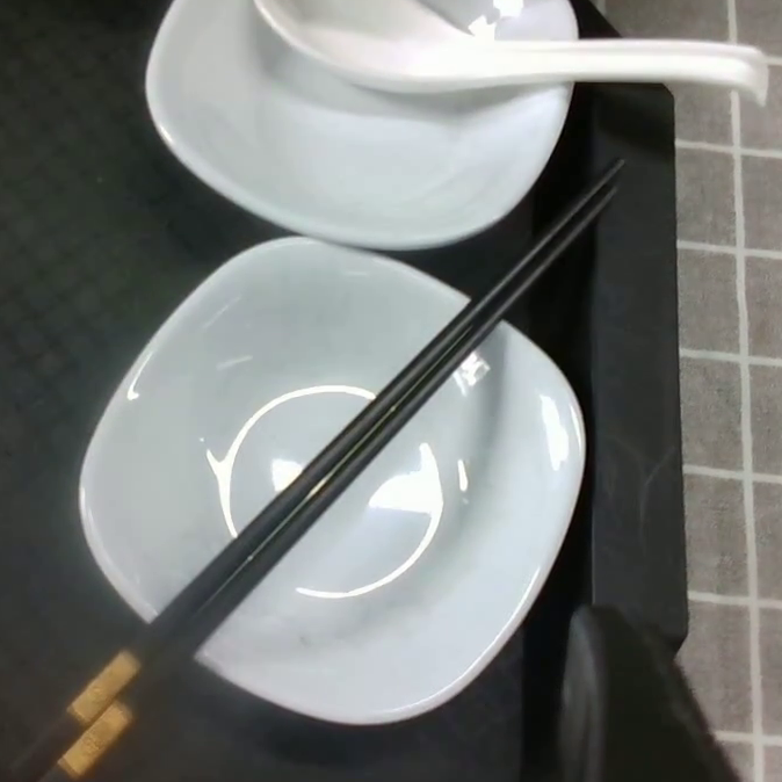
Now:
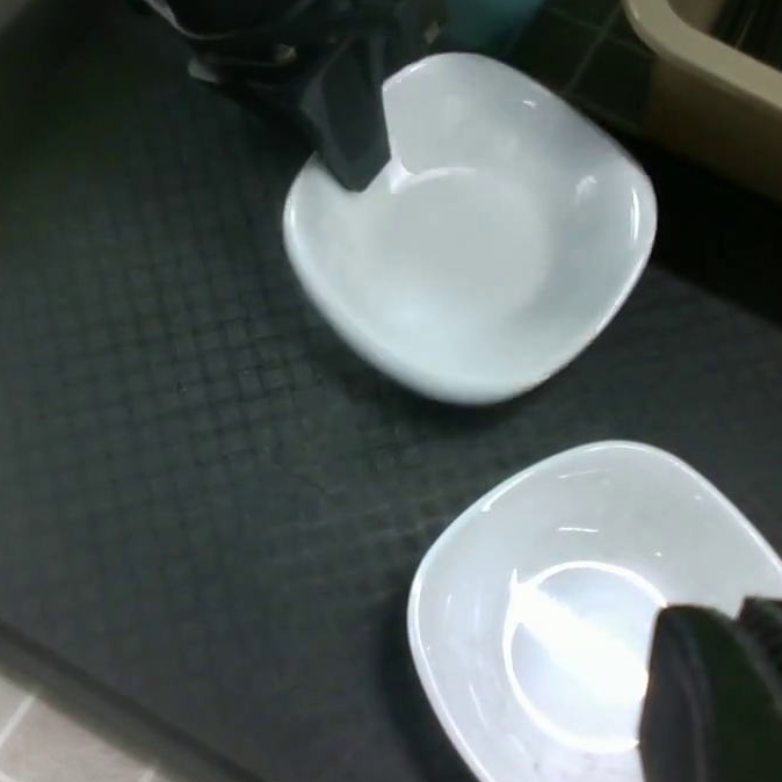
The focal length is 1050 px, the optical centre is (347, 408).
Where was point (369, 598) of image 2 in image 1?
[52, 540]
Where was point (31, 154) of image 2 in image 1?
out of view
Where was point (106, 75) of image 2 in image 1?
out of view
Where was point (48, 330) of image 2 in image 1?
out of view
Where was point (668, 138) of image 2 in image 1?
out of view
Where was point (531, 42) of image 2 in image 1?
out of view
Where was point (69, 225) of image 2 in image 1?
out of view
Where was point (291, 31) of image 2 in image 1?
out of view
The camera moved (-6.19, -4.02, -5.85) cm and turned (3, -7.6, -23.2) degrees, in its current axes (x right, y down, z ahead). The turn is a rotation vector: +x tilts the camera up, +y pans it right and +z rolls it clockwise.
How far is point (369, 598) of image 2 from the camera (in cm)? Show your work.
Match in image 1: (52, 540)
Lens distortion: small
Without the rotation = (52, 540) rotated by (-3, 7.6, 23.2) degrees = (155, 493)
Disparity in x = 155 − 369 = -214 px
Pixels from centre = 155 − 347 = -192 px
Depth = (focal length × move right − pixels from centre × move ahead) ÷ disparity = (1050 × (-6.19) − (-192) × (-5.85)) ÷ (-214) = (-6499.5 − 1123.2) ÷ (-214) = -7622.7 ÷ (-214) = 35.6 cm
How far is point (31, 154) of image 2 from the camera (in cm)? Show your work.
Match in image 1: out of view, so can't triangulate
Depth by eye ≈ 41.2 cm
